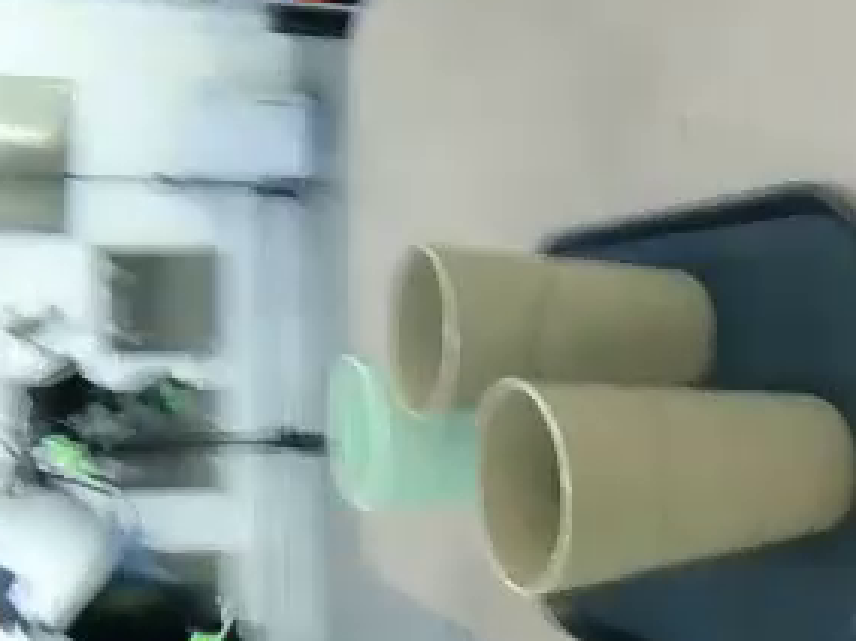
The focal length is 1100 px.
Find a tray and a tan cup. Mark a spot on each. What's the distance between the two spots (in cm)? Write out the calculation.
Tray: pixel (742, 627), depth ≈ 56.3 cm
Tan cup: pixel (606, 485), depth ≈ 41.5 cm
Offset in the image plane ≈ 12.6 cm
Depth offset = 56.3 − 41.5 = 14.8 cm
Straight-line distance = √(offset in the image plane² + depth offset²) = √(12.6² + 14.8²) = 19.4 cm
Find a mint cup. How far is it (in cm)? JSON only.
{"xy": [391, 455], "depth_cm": 59.8}
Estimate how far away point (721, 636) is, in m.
0.58
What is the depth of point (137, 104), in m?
4.09
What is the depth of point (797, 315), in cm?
52.1
